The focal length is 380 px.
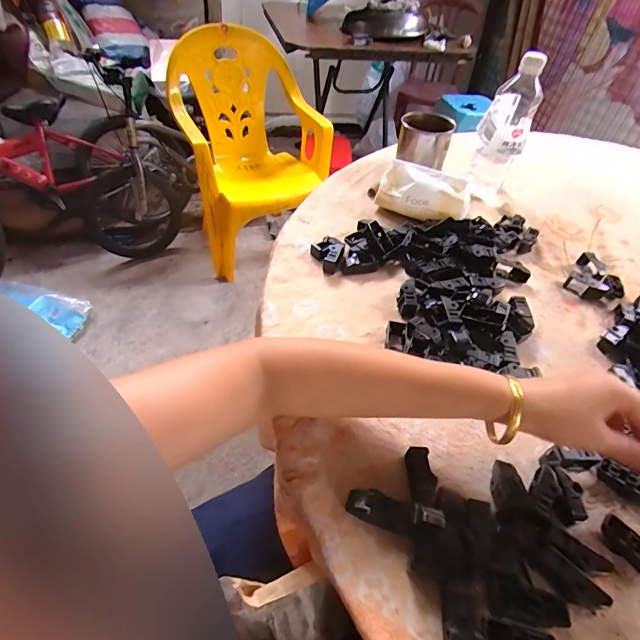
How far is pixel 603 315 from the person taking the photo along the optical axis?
0.492m

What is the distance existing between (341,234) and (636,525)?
0.466m

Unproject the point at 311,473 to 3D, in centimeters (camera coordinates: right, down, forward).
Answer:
(-0.7, 13.9, 33.9)

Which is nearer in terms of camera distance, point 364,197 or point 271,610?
point 271,610

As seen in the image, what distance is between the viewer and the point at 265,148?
1631mm

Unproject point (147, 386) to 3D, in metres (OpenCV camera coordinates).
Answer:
(-0.122, 0.047, 0.266)

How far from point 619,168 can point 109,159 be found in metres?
1.599

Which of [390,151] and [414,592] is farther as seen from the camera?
[390,151]

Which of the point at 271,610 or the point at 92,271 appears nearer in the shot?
the point at 271,610

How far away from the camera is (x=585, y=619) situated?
0.280 m

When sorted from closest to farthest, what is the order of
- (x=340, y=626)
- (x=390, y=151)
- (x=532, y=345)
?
(x=532, y=345), (x=340, y=626), (x=390, y=151)

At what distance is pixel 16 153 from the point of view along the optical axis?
1.253 metres

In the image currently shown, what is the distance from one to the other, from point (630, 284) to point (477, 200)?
261 mm

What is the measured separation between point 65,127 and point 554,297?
5.608ft

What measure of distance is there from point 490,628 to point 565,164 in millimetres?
844

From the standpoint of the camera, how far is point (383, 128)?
7.793 feet

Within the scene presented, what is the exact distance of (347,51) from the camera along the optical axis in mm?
1534

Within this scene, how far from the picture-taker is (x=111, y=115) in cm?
140.3

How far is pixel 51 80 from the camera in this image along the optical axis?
3.922 feet

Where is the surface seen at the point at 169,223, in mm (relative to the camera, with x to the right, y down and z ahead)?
(-656, -420, 1635)

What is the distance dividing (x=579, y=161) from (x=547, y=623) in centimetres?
86.0

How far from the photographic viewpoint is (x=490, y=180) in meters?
0.654

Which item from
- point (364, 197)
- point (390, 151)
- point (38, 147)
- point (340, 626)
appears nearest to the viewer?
point (340, 626)
